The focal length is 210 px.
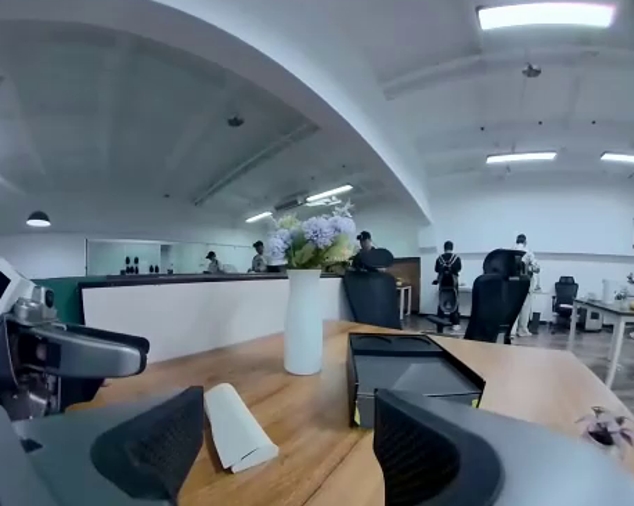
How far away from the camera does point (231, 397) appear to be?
0.860 ft

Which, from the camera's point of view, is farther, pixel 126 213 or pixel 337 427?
pixel 126 213

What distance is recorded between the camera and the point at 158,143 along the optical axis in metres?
3.10

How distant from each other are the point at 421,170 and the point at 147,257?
676.6 cm

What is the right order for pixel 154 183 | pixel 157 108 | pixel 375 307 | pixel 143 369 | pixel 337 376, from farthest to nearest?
pixel 154 183
pixel 157 108
pixel 375 307
pixel 337 376
pixel 143 369

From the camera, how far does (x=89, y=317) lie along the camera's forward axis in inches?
11.10

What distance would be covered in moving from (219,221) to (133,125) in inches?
145.24

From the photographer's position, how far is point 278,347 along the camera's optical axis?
58.2cm

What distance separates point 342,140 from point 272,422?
2025mm

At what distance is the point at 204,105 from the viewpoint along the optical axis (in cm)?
257.3

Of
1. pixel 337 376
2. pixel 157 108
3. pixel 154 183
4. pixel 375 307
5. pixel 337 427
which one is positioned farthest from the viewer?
pixel 154 183

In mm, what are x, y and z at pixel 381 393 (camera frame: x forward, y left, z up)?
(74, -28, -56)

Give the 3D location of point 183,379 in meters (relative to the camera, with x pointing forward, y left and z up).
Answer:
(0.334, 0.277, -0.262)

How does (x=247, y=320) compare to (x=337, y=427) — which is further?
(x=247, y=320)

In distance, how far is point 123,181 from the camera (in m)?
3.92

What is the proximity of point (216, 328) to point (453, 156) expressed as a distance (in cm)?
504.5

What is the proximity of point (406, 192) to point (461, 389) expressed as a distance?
312.9 centimetres

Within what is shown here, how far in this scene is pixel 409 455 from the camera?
47mm

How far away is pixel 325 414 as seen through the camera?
11.11 inches

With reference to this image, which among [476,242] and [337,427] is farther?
[476,242]

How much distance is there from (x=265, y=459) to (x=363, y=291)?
105.1 centimetres

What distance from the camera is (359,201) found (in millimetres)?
5744

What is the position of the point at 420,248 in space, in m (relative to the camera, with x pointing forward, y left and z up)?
(4.640, -2.324, 0.151)
